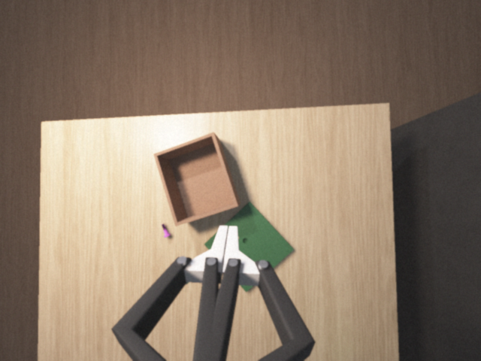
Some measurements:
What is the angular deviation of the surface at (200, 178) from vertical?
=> 90 deg.
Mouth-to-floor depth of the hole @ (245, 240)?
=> 0.3 inches.
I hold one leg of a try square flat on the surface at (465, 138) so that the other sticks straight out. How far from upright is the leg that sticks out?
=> 90 deg.
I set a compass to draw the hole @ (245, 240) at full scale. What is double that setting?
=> 0.5 inches.
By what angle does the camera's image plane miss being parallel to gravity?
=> 84 deg.
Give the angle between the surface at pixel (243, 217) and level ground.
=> 0 deg.
